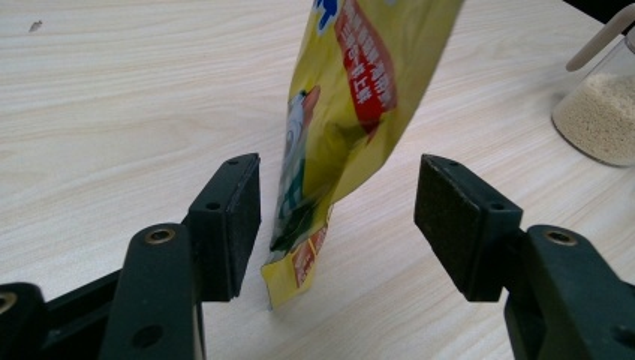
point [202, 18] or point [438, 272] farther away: point [202, 18]
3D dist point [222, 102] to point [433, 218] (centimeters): 17.4
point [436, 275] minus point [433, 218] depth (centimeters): 7.6
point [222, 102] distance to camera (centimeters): 22.5
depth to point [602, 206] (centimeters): 23.7
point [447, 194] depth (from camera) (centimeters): 9.2
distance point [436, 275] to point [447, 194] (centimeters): 10.1
